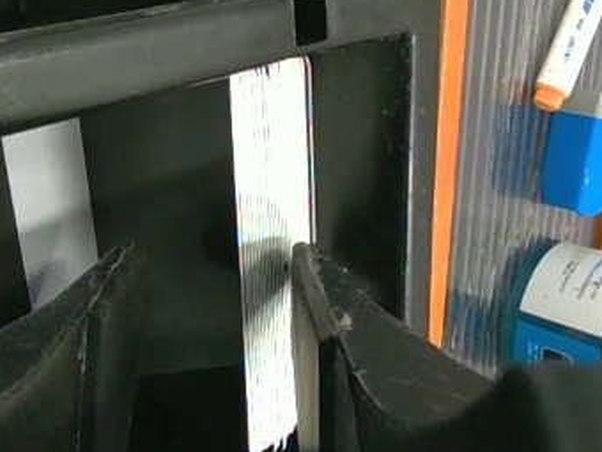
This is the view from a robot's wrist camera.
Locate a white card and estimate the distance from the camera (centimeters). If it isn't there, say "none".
(41, 217), 16.0 cm

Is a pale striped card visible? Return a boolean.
True

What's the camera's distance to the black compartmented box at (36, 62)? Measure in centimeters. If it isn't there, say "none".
8.2 cm

